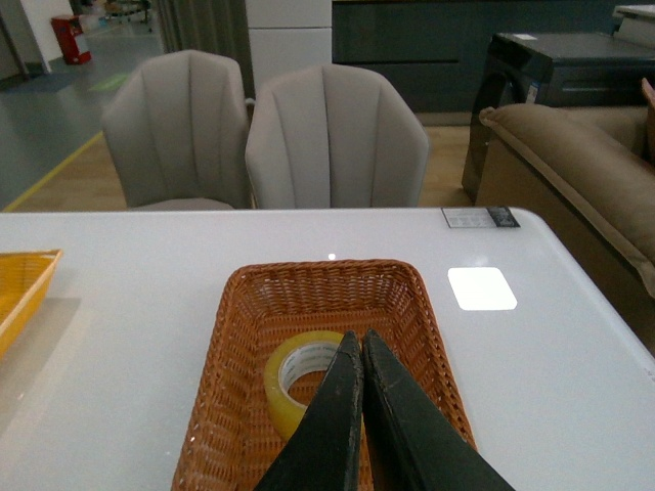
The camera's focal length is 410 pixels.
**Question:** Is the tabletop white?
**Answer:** Yes

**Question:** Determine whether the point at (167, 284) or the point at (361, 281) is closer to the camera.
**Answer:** The point at (361, 281).

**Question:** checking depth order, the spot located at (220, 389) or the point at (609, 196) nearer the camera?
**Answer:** The spot located at (220, 389).

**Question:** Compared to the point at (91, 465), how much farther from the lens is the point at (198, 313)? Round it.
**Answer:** About 0.16 m.

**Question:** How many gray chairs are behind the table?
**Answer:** Two

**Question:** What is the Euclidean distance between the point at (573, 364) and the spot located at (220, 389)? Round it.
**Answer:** About 0.42 m.

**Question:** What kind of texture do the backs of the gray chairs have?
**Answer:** They have padded vertical panels separated by seams.

